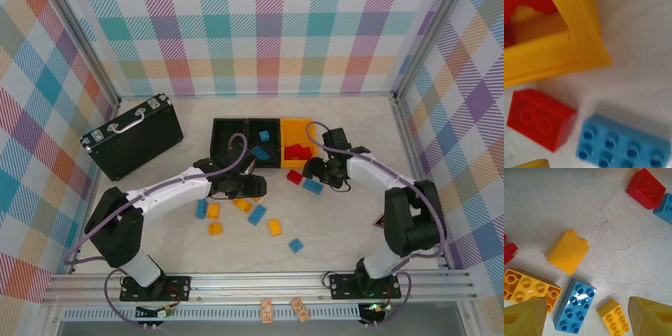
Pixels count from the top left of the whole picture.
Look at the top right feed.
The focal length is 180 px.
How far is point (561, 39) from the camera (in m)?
0.095
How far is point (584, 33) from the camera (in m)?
0.086
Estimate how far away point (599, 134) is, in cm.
12.6
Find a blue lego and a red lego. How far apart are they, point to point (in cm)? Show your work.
Blue lego: at (622, 150), depth: about 12.3 cm
Red lego: at (541, 118), depth: about 13.6 cm
Difference in the image plane: about 6.5 cm
Depth difference = 13.6 - 12.3 = 1.3 cm
Total distance = sqrt(difference in the image plane^2 + depth difference^2) = sqrt(6.5^2 + 1.3^2) = 6.6 cm
